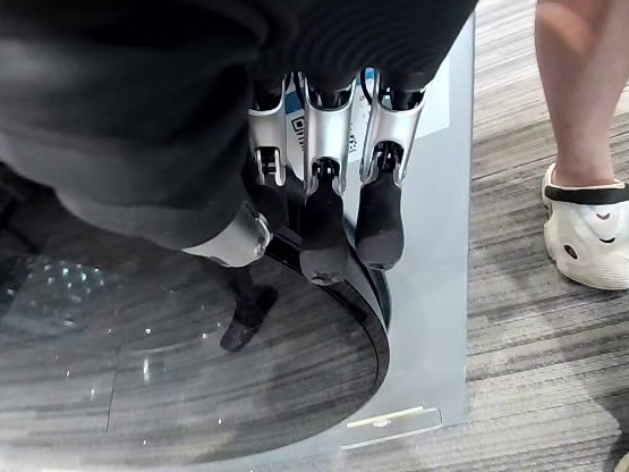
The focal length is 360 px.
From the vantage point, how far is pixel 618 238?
0.578 meters

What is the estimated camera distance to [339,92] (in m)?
0.101

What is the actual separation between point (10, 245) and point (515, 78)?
3.710 feet

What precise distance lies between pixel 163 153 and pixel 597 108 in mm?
619

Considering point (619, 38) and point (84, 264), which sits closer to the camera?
point (84, 264)

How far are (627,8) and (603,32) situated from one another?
1.16 inches

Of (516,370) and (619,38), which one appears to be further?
(516,370)

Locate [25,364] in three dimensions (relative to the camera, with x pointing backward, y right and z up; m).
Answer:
(-0.218, -0.185, -0.082)

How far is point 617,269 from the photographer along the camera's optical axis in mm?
583

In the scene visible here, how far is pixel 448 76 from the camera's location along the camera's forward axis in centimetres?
16.9

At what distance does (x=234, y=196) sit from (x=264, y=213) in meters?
0.038

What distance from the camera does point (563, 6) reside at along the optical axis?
0.442 m

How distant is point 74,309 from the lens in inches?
7.26

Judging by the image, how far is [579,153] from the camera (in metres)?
0.566

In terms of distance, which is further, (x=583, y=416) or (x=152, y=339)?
(x=583, y=416)

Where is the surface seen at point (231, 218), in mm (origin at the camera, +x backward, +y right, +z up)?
(-93, -22, 5)

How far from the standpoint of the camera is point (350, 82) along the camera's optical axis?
91mm

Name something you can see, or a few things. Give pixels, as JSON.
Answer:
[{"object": "washer door", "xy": [170, 343]}]
